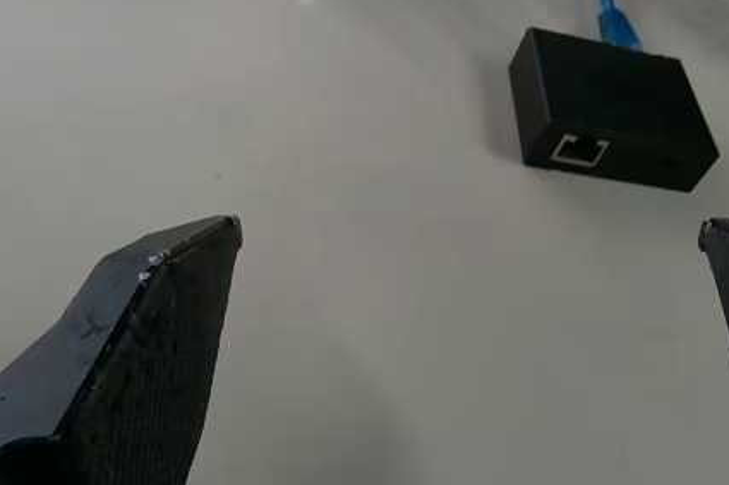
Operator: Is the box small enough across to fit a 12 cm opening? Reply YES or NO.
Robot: YES
